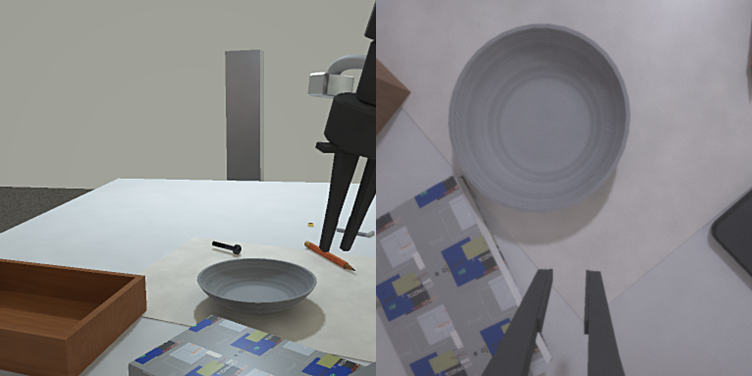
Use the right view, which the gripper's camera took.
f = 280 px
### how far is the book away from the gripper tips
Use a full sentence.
From the fingertips, the distance to the book comes to 14.7 centimeters.

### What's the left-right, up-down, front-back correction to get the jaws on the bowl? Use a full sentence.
Along the gripper's own axes, the bowl is offset from the fingertips by 3.3 centimeters to the left, 7.5 centimeters up and 11.0 centimeters forward.

